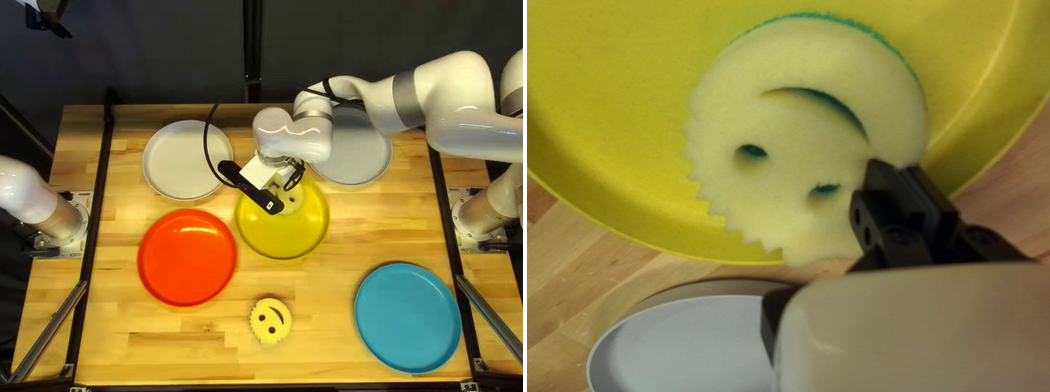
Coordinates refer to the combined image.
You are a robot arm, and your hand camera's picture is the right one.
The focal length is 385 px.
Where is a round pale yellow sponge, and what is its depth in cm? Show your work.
Position in the image: (796, 130)
Edge pixels: (740, 231), (864, 31)
Apparent size = sqrt((864 - 740)^2 + (231 - 31)^2) = 235 px
Real size ≈ 9.4 cm
Distance = focal length * real size / apparent size = 385 * 9.4 / 235 = 15.4 cm
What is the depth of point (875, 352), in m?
0.06
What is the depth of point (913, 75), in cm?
13.3
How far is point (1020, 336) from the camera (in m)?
0.06
